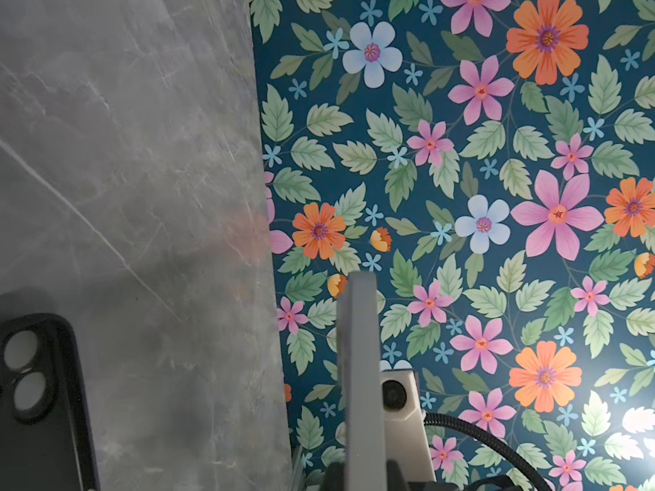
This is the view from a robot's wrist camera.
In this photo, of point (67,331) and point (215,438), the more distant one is point (215,438).
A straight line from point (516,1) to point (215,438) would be 656 mm long.
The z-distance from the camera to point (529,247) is 579 mm.
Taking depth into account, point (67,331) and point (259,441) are 336 mm apart.
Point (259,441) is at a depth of 462 mm.
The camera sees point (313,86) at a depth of 597 mm.
